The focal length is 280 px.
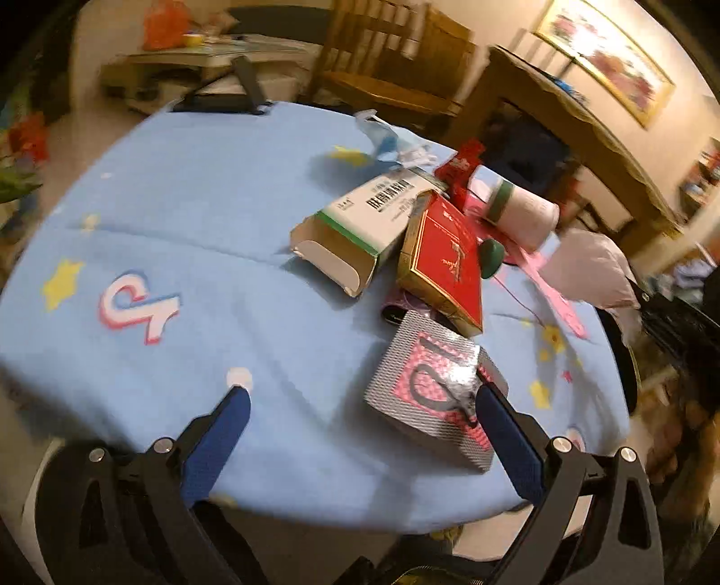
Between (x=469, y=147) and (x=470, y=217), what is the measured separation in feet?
0.242

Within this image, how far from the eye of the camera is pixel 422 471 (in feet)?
0.391

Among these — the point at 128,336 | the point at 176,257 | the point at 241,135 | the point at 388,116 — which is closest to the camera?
the point at 128,336

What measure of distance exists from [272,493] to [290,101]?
1.739 meters

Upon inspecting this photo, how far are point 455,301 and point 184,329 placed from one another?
5.65 inches

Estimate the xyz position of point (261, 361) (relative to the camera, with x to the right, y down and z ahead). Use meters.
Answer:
(-0.048, 0.024, 0.124)

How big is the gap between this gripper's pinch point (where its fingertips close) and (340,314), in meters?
0.042

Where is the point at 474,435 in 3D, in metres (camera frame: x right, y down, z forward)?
(0.053, 0.059, 0.113)

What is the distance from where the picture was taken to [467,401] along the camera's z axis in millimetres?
119

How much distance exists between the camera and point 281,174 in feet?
0.687

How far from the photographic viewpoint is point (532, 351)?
189 millimetres

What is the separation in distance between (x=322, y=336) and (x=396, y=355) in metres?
0.041

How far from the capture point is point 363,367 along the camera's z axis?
14.1cm

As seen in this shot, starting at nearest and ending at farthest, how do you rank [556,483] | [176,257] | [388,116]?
[556,483], [176,257], [388,116]

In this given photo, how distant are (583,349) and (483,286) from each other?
156 millimetres

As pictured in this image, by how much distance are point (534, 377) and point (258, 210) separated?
0.783 feet

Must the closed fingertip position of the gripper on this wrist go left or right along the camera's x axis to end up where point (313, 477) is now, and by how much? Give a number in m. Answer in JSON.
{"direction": "left", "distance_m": 0.021}

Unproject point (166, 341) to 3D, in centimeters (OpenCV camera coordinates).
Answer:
(-9.7, 1.5, 11.1)

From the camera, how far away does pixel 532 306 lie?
22.1cm

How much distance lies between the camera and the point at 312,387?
0.127 metres

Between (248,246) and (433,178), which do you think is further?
(433,178)

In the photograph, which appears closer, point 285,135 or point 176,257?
point 176,257

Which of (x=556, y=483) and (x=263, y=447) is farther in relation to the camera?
(x=263, y=447)

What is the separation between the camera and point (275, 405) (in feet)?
0.381

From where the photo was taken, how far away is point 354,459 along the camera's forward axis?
114 millimetres

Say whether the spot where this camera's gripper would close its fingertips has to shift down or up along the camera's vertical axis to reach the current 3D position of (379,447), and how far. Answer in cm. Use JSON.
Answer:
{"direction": "down", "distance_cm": 3.0}

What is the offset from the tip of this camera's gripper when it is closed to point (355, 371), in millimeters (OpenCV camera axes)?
(-3, -4, 7)
